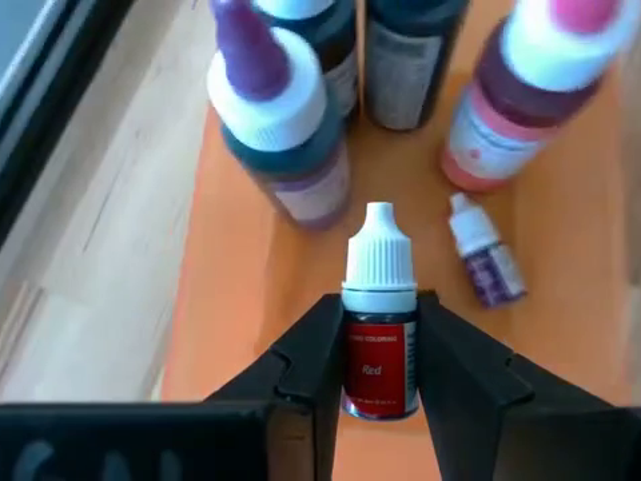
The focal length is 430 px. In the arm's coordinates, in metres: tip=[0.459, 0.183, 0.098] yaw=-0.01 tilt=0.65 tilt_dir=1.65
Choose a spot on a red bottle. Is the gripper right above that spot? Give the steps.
Red bottle: at (375, 349)
Where the gripper would land: (386, 319)
Offset right in the picture: about -0.003 m
Offset up in the picture: about -0.008 m
Picture right, in the arm's axes = (cos(yaw), sin(yaw)) = (cos(-0.01), sin(-0.01)) = (1.000, -0.010)
Picture up, in the arm's axes = (-sin(yaw), cos(yaw)) = (0.010, 1.000)
Move = offset right * picture right + offset up * picture up = -0.003 * (1.000, -0.010) + (-0.008) * (0.010, 1.000) = (-0.003, -0.008) m
Target = tip + move = (0.459, 0.183) + (-0.003, -0.008) = (0.456, 0.175) m
Length of the move = sqrt((-0.003)^2 + (-0.008)^2) = 0.009 m
Lined up (within 0.02 m)? 0.009 < 0.02, so yes
